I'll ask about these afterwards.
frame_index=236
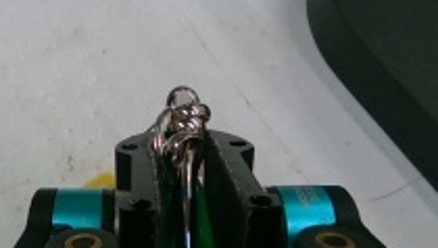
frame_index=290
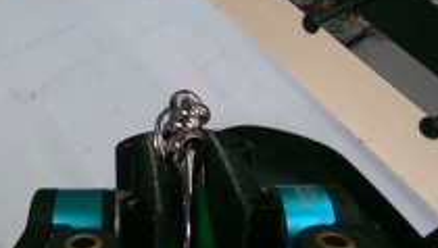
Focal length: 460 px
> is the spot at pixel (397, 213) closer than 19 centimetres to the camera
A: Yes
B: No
B
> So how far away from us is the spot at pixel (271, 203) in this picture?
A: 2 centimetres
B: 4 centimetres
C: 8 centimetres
C
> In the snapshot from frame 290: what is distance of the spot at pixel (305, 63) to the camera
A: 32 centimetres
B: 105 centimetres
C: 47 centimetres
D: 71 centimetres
C
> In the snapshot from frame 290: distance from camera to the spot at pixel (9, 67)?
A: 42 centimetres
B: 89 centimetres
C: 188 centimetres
A
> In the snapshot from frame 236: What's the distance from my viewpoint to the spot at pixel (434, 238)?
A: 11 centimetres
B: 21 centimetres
B
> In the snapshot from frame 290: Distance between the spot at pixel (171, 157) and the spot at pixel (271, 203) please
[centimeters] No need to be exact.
4 centimetres
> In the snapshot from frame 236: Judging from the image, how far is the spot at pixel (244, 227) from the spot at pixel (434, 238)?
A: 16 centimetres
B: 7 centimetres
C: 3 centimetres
A
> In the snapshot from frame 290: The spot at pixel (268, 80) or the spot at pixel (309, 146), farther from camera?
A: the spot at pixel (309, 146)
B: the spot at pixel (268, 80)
B
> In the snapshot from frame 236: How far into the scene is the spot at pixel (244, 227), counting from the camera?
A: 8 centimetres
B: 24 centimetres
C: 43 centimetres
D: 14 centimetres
A
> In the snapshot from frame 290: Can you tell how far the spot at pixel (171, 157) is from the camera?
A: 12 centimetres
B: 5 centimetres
A
